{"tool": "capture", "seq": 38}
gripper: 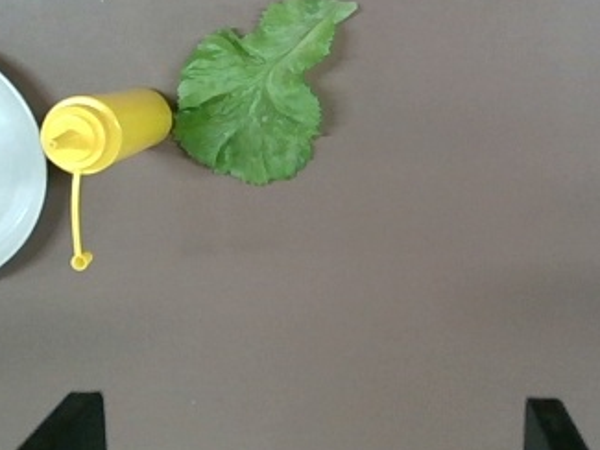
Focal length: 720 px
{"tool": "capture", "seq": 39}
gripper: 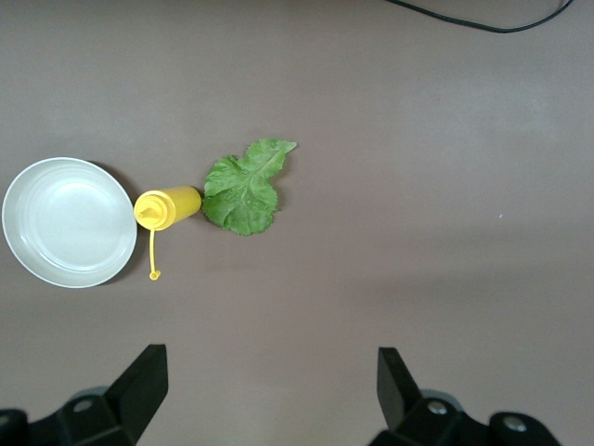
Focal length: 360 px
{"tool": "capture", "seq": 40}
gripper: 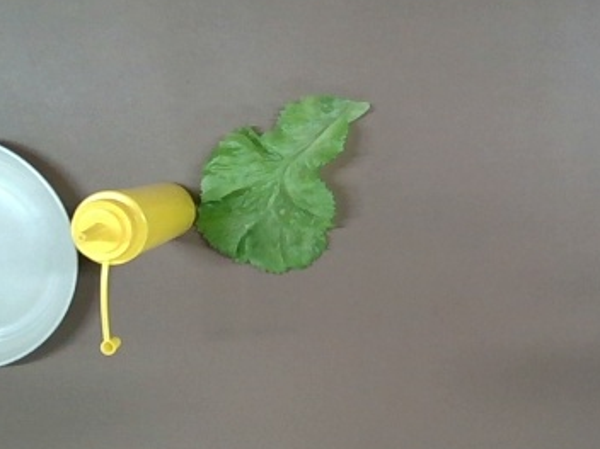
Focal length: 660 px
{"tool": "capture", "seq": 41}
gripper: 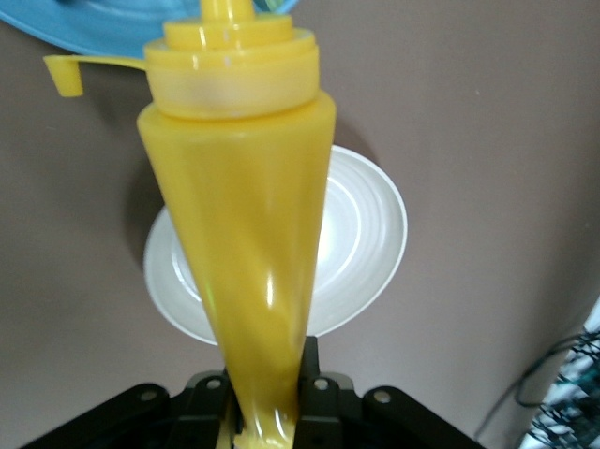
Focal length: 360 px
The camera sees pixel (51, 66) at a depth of 186 mm.
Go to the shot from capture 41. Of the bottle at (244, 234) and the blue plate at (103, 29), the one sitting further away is the blue plate.
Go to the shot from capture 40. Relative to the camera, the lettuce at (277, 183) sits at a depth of 543 mm.
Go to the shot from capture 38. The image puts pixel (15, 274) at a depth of 613 mm.
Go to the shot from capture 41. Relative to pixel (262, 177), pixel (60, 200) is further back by 145 mm.
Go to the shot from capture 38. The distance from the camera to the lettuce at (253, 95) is 546 mm.
